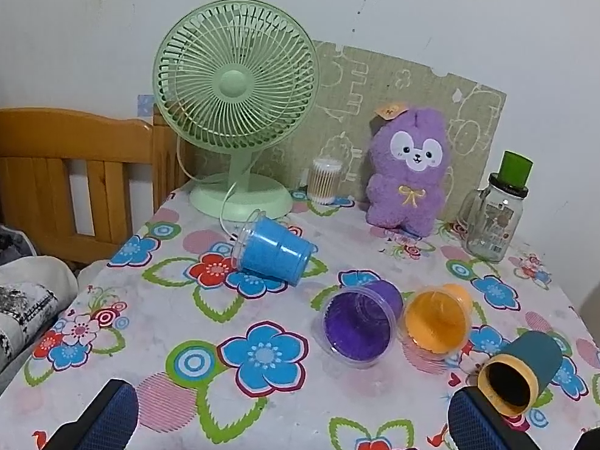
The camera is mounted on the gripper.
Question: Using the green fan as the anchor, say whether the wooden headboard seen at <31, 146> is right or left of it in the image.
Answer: left

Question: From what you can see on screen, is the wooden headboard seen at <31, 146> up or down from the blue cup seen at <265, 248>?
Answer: up

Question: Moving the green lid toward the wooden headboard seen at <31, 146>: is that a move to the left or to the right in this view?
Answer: left

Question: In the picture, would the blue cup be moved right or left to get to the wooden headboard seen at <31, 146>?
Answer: left

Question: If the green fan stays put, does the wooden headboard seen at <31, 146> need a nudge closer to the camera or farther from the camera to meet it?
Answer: closer

